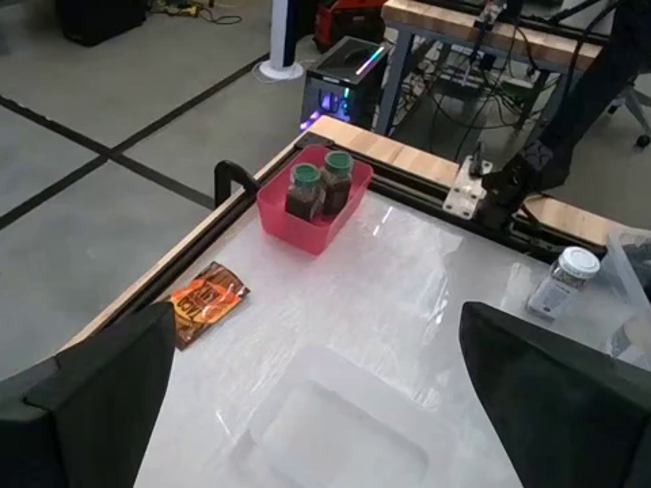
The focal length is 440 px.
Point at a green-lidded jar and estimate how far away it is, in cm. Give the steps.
Pixel: (304, 197)
Edges: (301, 217), (311, 164)
Size in the image = sqrt((311 - 301)^2 + (217 - 164)^2) = 54 px
Real size ≈ 8.1 cm
Depth = focal length * real size / size in the image = 440 * 8.1 / 54 = 66.0 cm
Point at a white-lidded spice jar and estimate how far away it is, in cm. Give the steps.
Pixel: (573, 270)
Edges: (536, 310), (589, 251)
Size in the image = sqrt((589 - 536)^2 + (310 - 251)^2) = 79 px
Real size ≈ 11.1 cm
Depth = focal length * real size / size in the image = 440 * 11.1 / 79 = 61.8 cm
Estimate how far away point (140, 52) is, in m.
3.111
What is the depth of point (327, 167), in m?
0.675
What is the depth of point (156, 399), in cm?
9.5
